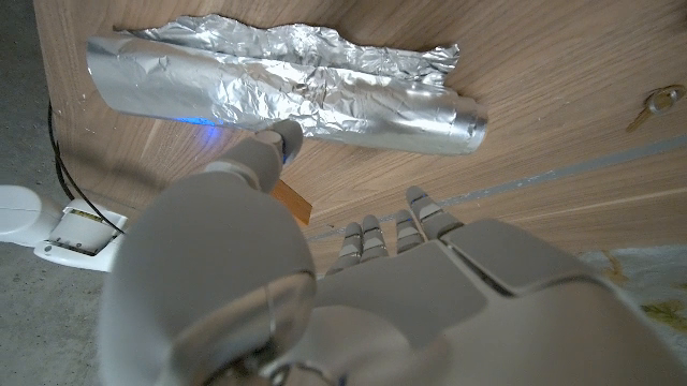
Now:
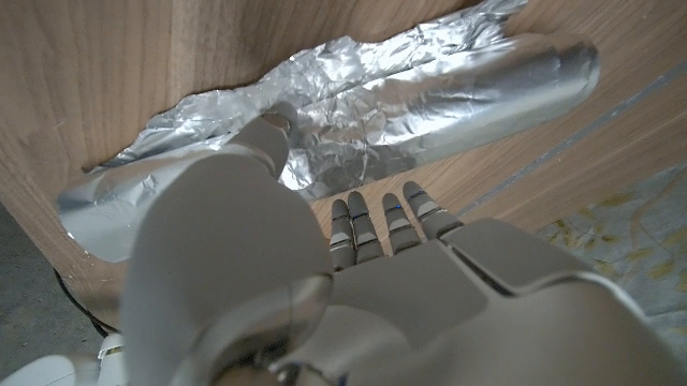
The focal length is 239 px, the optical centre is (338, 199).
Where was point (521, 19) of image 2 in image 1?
[456, 79]
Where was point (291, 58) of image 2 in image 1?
[294, 25]
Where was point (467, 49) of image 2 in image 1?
[417, 81]
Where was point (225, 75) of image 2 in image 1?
[246, 13]
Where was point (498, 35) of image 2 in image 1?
[440, 82]
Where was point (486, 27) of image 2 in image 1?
[432, 72]
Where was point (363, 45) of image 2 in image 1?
[346, 42]
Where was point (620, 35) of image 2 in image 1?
[522, 125]
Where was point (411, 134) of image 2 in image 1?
[352, 117]
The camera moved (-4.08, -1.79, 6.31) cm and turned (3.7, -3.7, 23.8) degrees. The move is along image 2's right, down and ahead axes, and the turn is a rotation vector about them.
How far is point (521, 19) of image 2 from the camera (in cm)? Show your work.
Same point in image 1: (456, 79)
Lens distortion: small, but non-square pixels can throw off triangulation
Depth ≈ 14.7 cm
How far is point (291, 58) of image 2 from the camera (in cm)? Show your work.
Same point in image 1: (294, 25)
Lens distortion: small, but non-square pixels can throw off triangulation
Depth ≈ 13.8 cm
